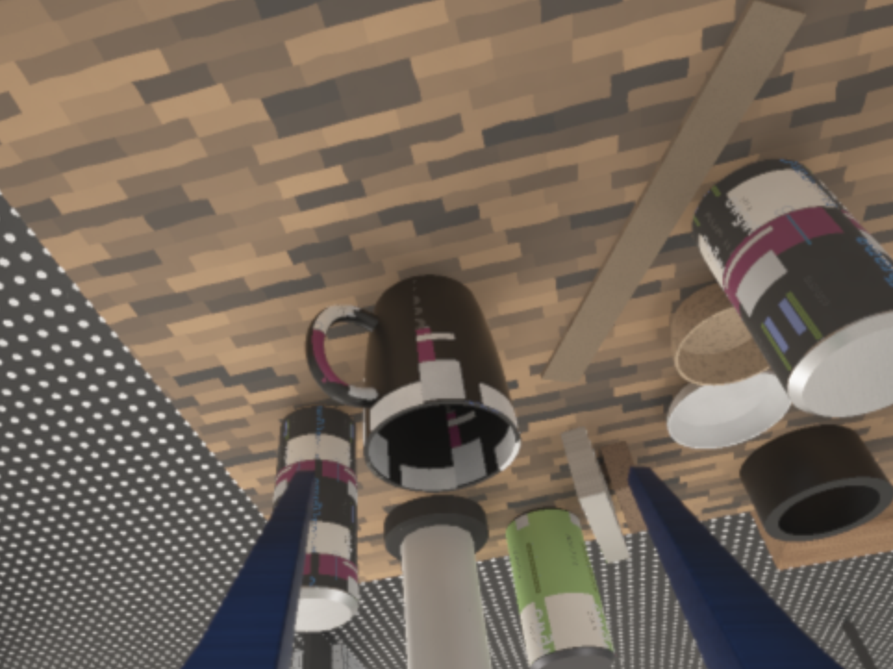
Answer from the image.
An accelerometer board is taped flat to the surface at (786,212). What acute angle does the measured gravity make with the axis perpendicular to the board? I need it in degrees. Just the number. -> 90
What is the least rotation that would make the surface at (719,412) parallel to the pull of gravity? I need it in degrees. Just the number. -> 90
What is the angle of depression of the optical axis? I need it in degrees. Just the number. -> 44
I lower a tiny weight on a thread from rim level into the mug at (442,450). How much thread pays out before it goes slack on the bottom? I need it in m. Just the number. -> 0.09
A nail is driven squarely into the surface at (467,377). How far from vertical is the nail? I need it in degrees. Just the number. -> 89
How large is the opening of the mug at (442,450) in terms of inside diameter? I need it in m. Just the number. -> 0.07
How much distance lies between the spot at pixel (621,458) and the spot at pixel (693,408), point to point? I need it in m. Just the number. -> 0.06
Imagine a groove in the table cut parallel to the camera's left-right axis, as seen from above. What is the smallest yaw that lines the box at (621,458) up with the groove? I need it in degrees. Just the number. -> 70
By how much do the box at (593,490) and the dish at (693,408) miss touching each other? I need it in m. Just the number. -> 0.06
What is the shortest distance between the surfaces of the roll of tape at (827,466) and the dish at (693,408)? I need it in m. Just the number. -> 0.05
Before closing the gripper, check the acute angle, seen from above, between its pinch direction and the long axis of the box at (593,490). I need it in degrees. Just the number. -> 67
